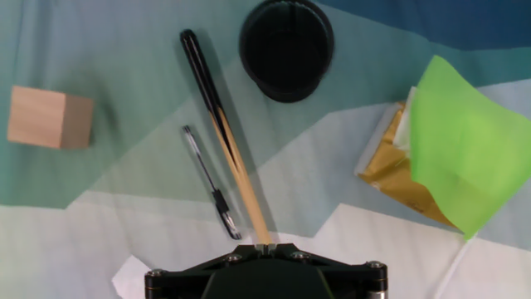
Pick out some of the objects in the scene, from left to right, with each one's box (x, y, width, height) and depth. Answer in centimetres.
- wooden block: [7, 86, 87, 63], 40.4 cm
- white paper scrap: [112, 256, 38, 43], 45.8 cm
- black pen: [183, 125, 58, 115], 44.9 cm
- black cup: [239, 0, 95, 102], 44.6 cm
- gold foil packet: [355, 103, 99, 124], 39.3 cm
- white paper scrap: [393, 86, 23, 71], 38.6 cm
- green paper flag: [411, 56, 120, 183], 38.4 cm

